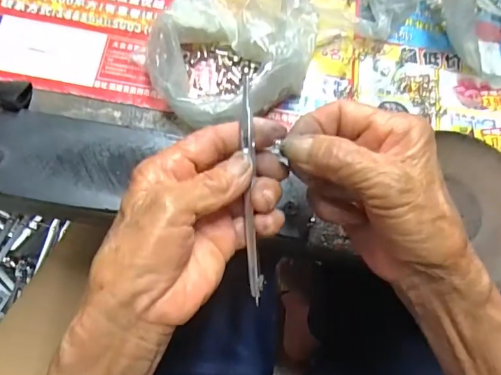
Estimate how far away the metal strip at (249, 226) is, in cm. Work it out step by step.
Opposite edges: (243, 78), (257, 306)
True size ≈ 12.3 cm
Size in the image = √((257 − 243)² + (306 − 78)²) = 228 px
Focal length ≈ 430 px
Depth = focal length × true size ÷ size in the image = 430 × 12.3 ÷ 228 = 23.2 cm
